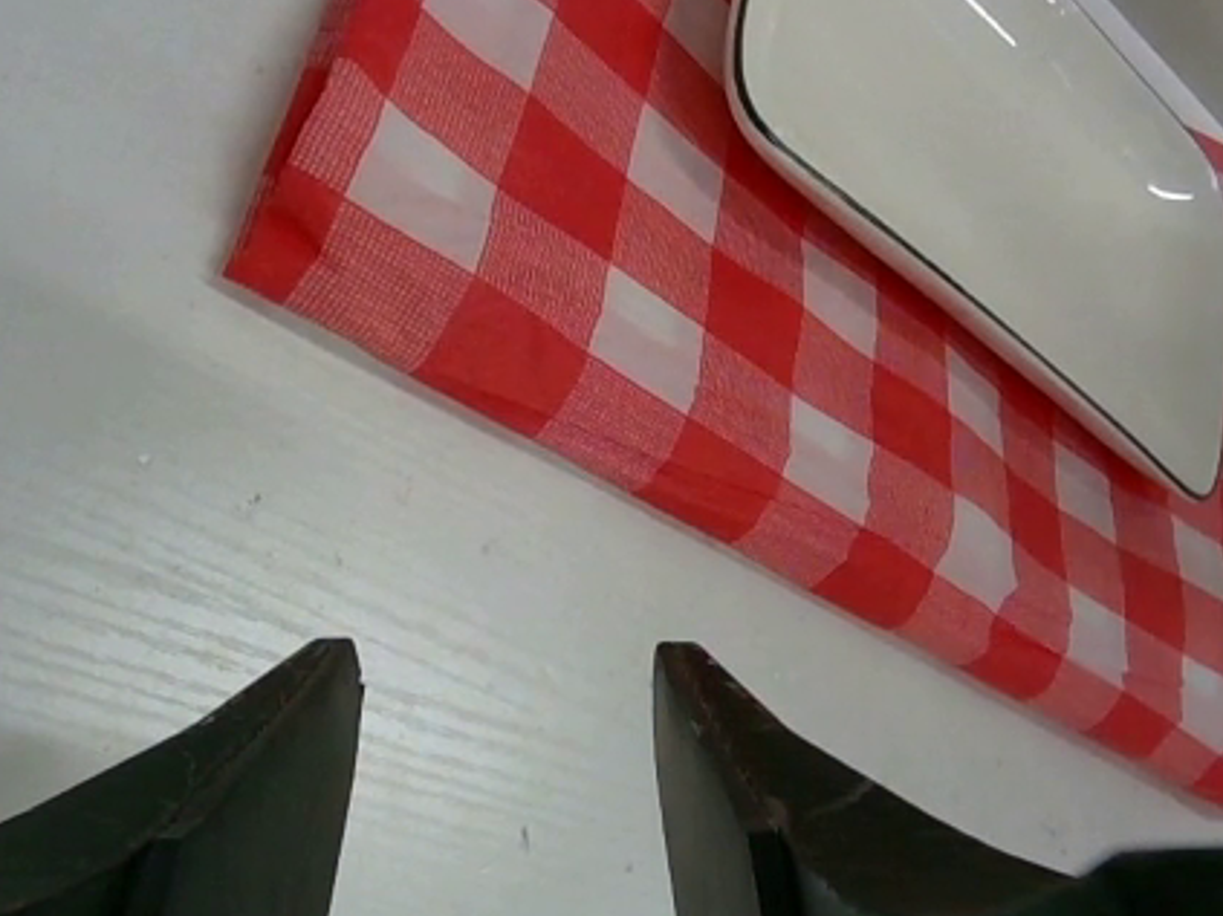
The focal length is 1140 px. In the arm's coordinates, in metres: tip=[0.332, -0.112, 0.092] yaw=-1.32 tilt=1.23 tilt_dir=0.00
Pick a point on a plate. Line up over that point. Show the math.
Plate: pixel (920, 79)
Going straight down, the gripper lands at: (274, 722)
Offset right in the image ~ 0.209 m
Offset up in the image ~ 0.226 m
Image right, in the arm's axes = (cos(yaw), sin(yaw)) = (cos(-1.32), sin(-1.32)) = (0.248, -0.969)
Image up, in the arm's axes = (-sin(yaw), cos(yaw)) = (0.969, 0.248)
Move = offset right * image right + offset up * image up = 0.209 * (0.248, -0.969) + 0.226 * (0.969, 0.248) = (0.271, -0.146) m
Target = tip + move = (0.332, -0.112) + (0.271, -0.146) = (0.603, -0.258) m
Length of the move = sqrt(0.271**2 + (-0.146)**2) = 0.308 m
Lined up already (within 0.02 m)? 0.308 >= 0.02, so no
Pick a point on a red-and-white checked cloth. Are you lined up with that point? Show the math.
Red-and-white checked cloth: pixel (516, 195)
Going straight down, the gripper lands at: (274, 722)
Offset right in the image ~ 0.041 m
Offset up in the image ~ 0.119 m
Image right, in the arm's axes = (cos(yaw), sin(yaw)) = (cos(-1.32), sin(-1.32)) = (0.248, -0.969)
Image up, in the arm's axes = (-sin(yaw), cos(yaw)) = (0.969, 0.248)
Move = offset right * image right + offset up * image up = 0.041 * (0.248, -0.969) + 0.119 * (0.969, 0.248) = (0.125, -0.010) m
Target = tip + move = (0.332, -0.112) + (0.125, -0.010) = (0.457, -0.122) m
Length of the move = sqrt(0.125**2 + (-0.010)**2) = 0.125 m
Lined up (within 0.02 m)? 0.125 >= 0.02, so no
